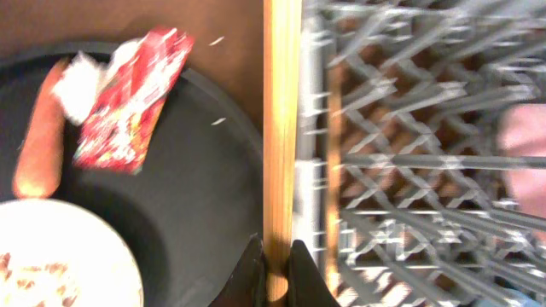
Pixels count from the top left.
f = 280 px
<question>Suppose a haze effect is added that grows stronger toward the bottom of the picture; which of the carrot or the red snack wrapper looks hazier?</question>
<answer>the carrot</answer>
<question>Would tapping the red snack wrapper from the right move it closer to the middle of the image?</question>
<answer>no</answer>
<question>Reading the picture upward from its lower edge, which comes last, the red snack wrapper or the carrot?</question>
<answer>the red snack wrapper</answer>
